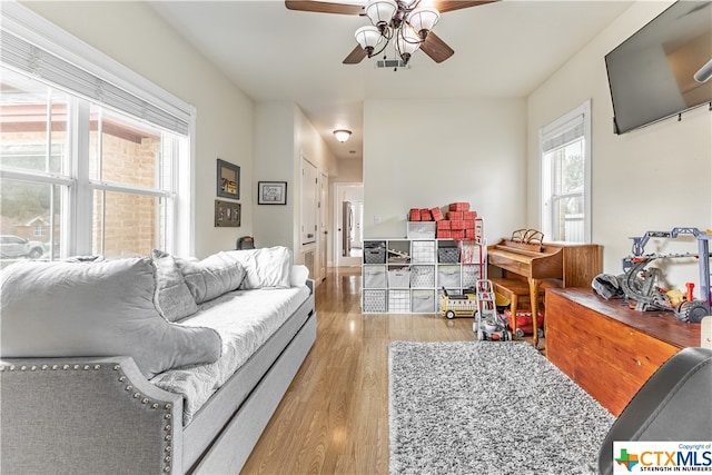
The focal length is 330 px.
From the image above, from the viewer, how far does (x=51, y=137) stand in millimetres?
1936

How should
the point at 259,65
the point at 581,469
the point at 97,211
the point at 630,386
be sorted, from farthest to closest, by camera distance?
the point at 259,65
the point at 97,211
the point at 630,386
the point at 581,469

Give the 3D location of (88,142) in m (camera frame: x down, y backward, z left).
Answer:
(-0.60, -2.13, 1.70)

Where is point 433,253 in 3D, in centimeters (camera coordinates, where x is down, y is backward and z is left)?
(20, -426, -98)

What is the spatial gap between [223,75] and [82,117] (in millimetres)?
1991

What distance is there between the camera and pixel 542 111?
4.02 m

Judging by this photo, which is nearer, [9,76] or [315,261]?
[9,76]

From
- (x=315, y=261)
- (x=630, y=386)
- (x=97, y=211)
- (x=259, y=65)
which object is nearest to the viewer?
(x=630, y=386)

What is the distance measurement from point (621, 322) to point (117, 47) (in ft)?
11.8

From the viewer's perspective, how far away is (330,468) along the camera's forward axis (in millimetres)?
1531

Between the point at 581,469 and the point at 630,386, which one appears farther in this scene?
the point at 630,386

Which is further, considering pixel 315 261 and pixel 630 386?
pixel 315 261

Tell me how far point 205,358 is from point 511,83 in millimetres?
4275

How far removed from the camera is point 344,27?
2816 millimetres

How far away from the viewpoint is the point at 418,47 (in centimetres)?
239

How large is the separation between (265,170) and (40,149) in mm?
2848

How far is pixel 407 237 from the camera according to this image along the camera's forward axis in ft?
14.2

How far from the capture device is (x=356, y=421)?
190 cm

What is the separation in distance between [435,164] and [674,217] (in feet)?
8.59

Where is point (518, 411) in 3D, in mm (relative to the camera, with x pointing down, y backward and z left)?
(1008, -1944, -946)

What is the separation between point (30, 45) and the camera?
5.63ft

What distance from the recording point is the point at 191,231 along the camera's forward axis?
318 centimetres

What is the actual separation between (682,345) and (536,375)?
1.06m
